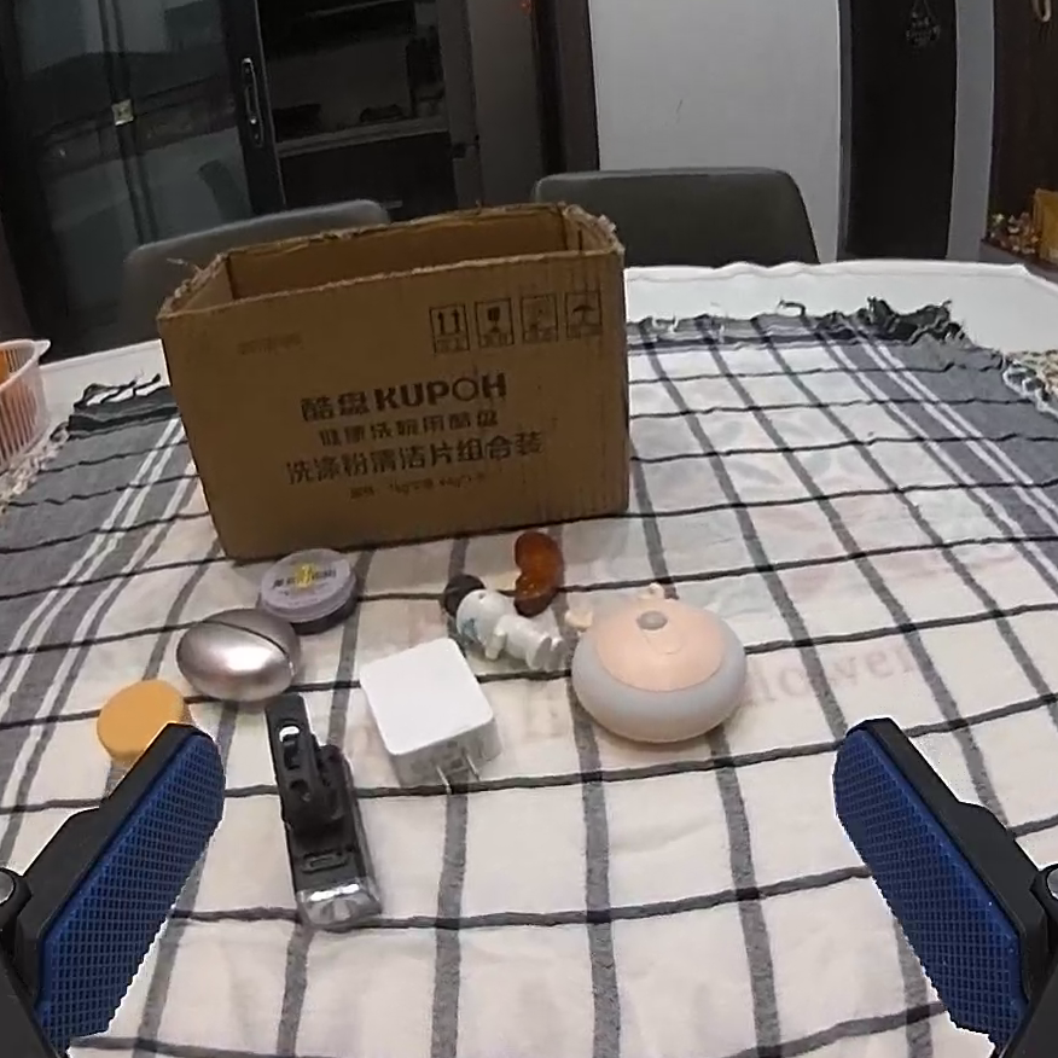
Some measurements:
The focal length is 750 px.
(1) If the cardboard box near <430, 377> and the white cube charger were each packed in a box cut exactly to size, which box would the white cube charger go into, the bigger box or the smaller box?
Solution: the smaller box
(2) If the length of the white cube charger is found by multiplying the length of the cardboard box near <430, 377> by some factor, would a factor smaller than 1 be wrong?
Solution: no
